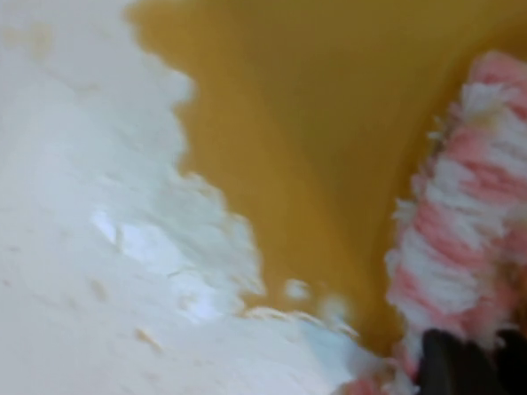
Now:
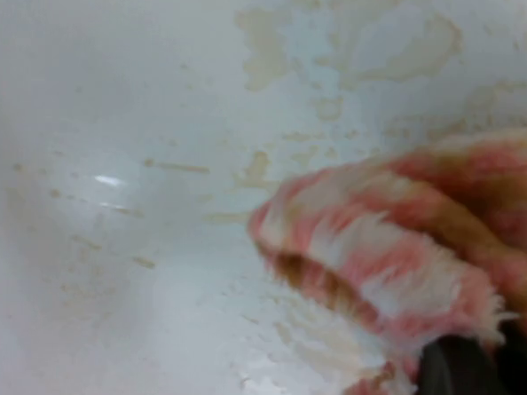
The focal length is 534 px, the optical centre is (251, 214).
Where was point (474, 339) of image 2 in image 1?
on the gripper
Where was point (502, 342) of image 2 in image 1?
on the gripper
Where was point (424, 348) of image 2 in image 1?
on the gripper
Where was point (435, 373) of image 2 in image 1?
on the gripper
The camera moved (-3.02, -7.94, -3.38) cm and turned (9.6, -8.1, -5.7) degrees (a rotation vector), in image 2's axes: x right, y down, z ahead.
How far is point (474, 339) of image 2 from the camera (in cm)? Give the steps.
In image 1: it moves with the camera, so can't triangulate
Estimated depth ≈ 10.3 cm
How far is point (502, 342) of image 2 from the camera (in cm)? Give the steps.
In image 1: it moves with the camera, so can't triangulate
Estimated depth ≈ 10.3 cm
